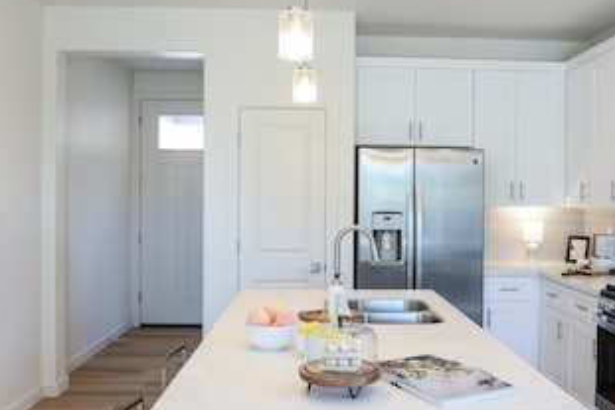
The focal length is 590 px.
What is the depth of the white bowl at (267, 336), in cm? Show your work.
Edges: (246, 337), (294, 338)
Actual size ≈ 16.4 cm
Size in the image = √((294 − 246)² + (338 − 337)²) = 48 px
Distance from the camera = focal length × actual size / size in the image = 590 × 16.4 / 48 = 201.6 cm
